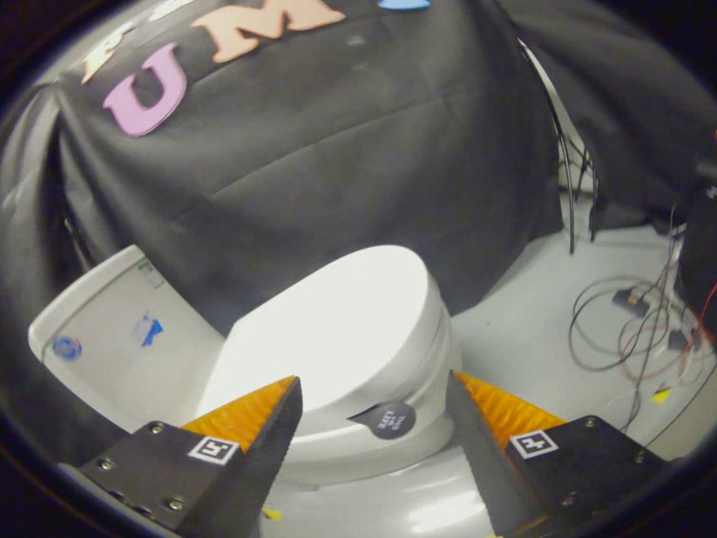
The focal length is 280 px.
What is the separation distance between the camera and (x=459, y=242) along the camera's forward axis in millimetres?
779

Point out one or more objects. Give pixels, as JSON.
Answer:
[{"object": "closed toilet lid", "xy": [329, 324]}]

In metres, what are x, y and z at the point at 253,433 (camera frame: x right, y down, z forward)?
(-0.041, 0.070, 0.081)

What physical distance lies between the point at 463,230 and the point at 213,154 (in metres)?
0.745

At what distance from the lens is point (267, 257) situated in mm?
763

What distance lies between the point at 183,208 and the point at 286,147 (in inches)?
14.17

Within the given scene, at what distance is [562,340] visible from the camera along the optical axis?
0.567m

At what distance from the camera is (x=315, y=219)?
2.360 feet

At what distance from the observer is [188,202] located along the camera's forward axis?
0.668m

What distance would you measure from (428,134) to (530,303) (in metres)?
0.644

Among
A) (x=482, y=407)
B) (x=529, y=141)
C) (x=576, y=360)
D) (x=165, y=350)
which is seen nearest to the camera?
(x=482, y=407)

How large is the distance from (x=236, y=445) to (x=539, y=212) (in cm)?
106.5

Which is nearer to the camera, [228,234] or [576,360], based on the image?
[576,360]

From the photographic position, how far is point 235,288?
0.804 meters

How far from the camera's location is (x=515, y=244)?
0.840 meters

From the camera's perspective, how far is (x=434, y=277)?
0.817 metres

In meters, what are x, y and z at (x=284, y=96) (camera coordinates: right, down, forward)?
(-0.199, -0.506, 0.561)

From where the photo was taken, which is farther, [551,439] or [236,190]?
[236,190]
